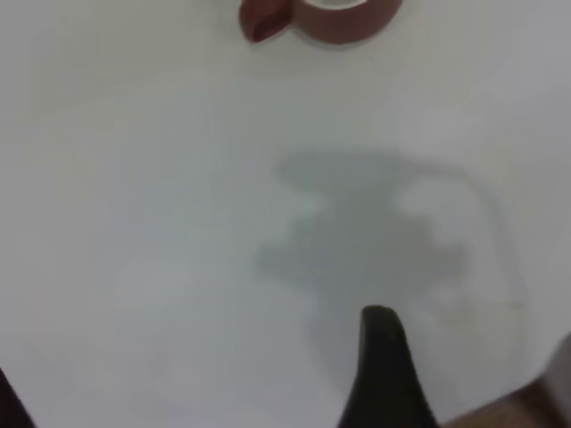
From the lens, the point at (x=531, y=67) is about 39.2 cm away.
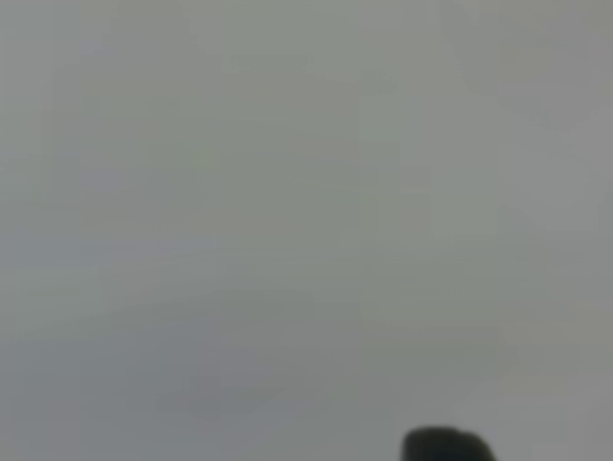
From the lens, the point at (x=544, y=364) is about 48.3 cm away.
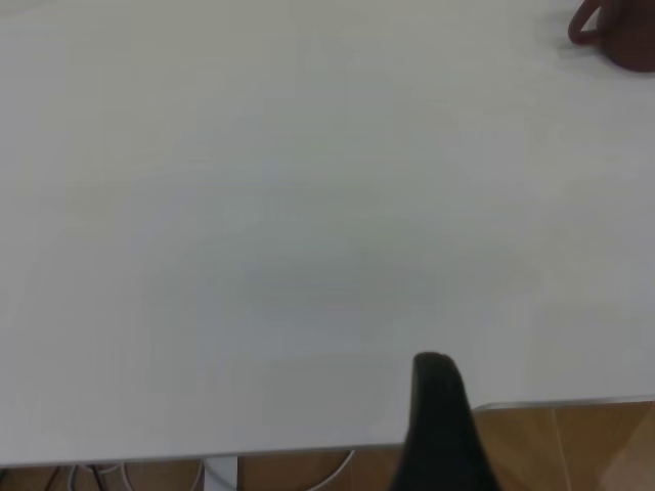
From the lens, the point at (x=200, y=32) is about 60.4 cm away.
